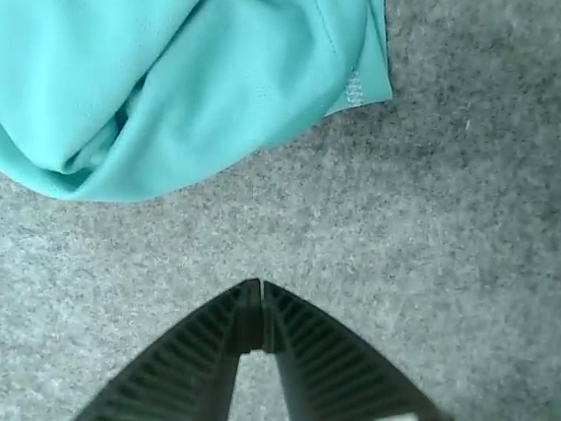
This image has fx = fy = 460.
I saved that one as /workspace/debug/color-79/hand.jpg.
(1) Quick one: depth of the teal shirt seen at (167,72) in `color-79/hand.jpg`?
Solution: 5.9in.
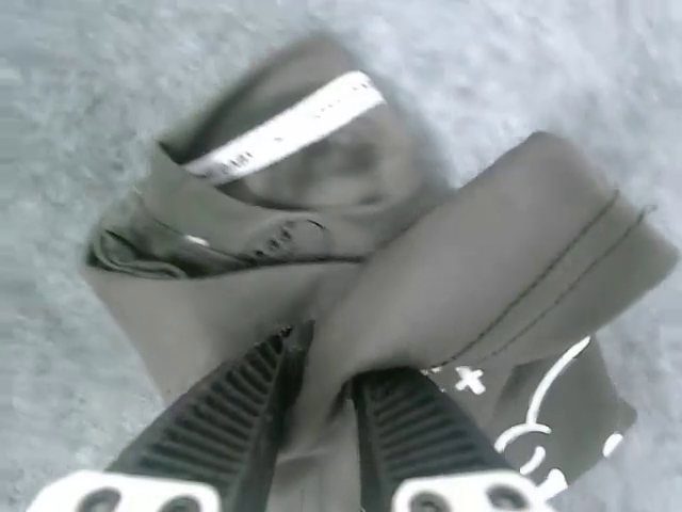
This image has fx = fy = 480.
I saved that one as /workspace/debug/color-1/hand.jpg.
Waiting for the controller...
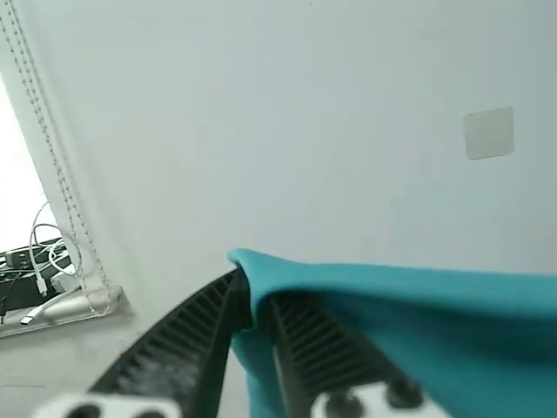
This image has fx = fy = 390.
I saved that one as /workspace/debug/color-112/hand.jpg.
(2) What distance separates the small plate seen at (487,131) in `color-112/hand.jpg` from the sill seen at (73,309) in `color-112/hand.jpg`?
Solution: 25.7in.
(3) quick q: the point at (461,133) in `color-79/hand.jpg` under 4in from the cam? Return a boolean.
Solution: False
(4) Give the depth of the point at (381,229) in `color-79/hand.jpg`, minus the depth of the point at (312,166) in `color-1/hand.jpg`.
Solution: 2.4in.
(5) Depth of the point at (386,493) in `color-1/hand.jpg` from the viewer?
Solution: 3.0in.
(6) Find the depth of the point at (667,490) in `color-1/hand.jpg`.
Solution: 7.8in.
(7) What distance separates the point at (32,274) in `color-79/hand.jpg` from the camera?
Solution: 8.7in.
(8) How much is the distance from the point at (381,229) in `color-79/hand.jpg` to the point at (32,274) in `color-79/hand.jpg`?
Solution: 6.5in.
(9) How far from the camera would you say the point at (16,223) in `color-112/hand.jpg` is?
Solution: 25.9in.
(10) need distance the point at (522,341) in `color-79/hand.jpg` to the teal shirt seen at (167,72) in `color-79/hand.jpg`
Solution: 7.5in.
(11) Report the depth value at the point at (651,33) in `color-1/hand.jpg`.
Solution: 6.2in.
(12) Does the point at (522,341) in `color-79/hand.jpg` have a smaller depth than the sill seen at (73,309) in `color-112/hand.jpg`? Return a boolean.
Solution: True
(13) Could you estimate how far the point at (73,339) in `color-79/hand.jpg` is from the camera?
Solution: 8.9in.
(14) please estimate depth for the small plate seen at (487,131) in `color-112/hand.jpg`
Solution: 20.7in.
